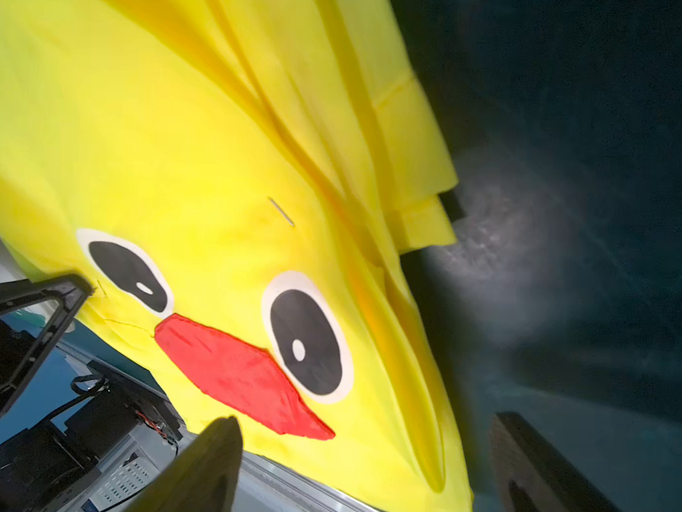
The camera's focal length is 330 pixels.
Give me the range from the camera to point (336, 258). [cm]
~9.2 cm
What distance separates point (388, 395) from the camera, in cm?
~10.8 cm
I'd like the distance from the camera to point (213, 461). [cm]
~7.9 cm
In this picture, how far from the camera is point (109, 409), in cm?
~44.3 cm
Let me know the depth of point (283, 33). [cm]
~7.1 cm
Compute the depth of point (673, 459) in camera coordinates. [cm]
~8.7 cm
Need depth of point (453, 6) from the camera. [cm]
~6.2 cm
